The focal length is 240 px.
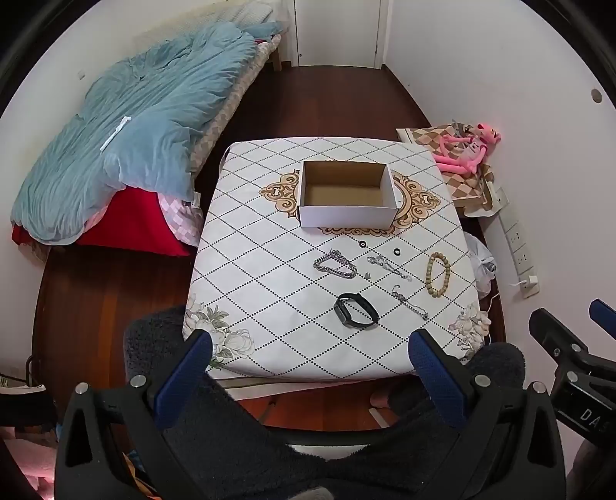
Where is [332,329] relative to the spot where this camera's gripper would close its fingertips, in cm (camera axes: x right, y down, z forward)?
(3.8, 7.8, 24.6)

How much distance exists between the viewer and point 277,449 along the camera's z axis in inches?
11.42

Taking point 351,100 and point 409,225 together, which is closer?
point 409,225

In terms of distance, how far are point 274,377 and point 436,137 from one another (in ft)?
3.70

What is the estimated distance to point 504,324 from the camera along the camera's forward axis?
2.226ft

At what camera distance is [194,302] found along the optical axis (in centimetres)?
40.1

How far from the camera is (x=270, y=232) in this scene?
457 millimetres

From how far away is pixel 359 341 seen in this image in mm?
367

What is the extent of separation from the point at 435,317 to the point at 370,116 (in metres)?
1.48

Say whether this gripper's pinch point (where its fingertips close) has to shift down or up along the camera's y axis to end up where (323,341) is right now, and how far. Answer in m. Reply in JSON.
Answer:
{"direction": "down", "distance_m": 0.096}

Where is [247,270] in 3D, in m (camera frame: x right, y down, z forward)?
(-0.114, 0.018, 0.425)

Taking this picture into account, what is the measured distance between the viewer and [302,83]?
1.61 meters

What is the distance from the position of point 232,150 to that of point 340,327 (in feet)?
1.74

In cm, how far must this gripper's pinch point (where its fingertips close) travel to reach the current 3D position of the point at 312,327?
26.0

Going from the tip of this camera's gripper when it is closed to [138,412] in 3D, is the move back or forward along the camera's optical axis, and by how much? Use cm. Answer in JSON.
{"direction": "back", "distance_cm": 8.3}

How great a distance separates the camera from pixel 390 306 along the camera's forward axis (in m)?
0.39

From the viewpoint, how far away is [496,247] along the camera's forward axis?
75.6 centimetres

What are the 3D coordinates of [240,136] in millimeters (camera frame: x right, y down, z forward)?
(-434, -778, 1286)

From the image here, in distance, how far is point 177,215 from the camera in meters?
0.57

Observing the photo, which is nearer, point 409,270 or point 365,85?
point 409,270

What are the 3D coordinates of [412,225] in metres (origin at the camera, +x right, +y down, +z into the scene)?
(0.213, -0.073, 0.456)

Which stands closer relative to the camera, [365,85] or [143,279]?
[143,279]

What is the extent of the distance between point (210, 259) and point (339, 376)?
12.64 inches

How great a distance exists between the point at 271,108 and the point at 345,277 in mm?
1548

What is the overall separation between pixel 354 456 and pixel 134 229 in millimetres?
848

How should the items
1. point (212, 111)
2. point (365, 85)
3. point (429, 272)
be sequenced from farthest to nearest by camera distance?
point (365, 85) → point (212, 111) → point (429, 272)

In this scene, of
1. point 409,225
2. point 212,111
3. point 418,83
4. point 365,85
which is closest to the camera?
point 409,225
